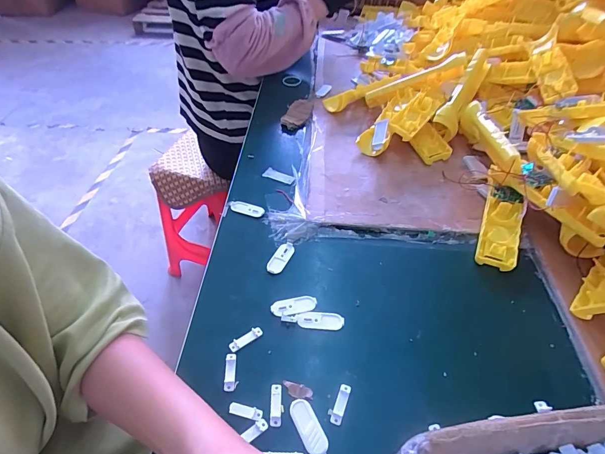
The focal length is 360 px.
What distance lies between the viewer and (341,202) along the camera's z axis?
1.672 ft

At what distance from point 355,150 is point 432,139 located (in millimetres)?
127

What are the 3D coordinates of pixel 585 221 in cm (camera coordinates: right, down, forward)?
(30.1, -0.3, 40.7)

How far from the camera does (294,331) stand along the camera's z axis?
374mm

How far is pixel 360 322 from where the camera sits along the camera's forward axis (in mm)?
389

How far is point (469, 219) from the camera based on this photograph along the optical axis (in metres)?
0.496

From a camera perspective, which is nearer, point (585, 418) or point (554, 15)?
point (585, 418)

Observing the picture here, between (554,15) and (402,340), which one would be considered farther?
(554,15)

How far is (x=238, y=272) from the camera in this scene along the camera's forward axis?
42.7 cm

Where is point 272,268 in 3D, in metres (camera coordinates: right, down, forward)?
(-0.037, 0.052, 0.427)

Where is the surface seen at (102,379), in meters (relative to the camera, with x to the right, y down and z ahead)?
(-0.164, 0.125, 0.273)

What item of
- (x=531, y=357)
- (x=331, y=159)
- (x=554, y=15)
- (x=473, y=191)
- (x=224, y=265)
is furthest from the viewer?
(x=554, y=15)

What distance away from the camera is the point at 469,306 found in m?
0.408

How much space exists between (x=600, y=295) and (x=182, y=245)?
110.8 cm

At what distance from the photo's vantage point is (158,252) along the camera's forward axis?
4.633 ft

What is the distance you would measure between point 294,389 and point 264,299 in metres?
0.106

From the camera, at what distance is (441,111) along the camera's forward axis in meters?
0.594

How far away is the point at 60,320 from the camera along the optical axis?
27.9 cm

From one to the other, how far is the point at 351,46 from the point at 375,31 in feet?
0.245

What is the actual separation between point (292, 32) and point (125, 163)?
1.411 m

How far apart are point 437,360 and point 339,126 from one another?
0.440 m

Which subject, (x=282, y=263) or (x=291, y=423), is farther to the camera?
(x=282, y=263)

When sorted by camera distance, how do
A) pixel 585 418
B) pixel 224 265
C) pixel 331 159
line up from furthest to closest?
pixel 331 159, pixel 224 265, pixel 585 418
